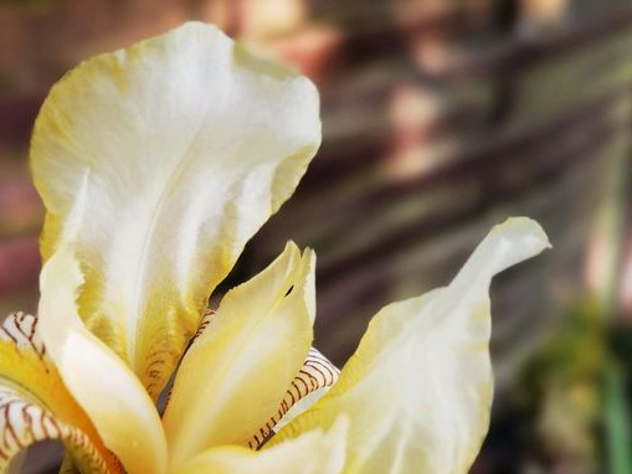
1. Looking at the flower petal at column 165, row 179, how wide is it?
A. 5.1 centimeters
B. 3.1 centimeters
C. 8.2 centimeters
D. 1.9 centimeters
A. 5.1 centimeters
2. Camera-to-iris flower range?
A. 26.4 centimeters
B. 42.2 centimeters
A. 26.4 centimeters
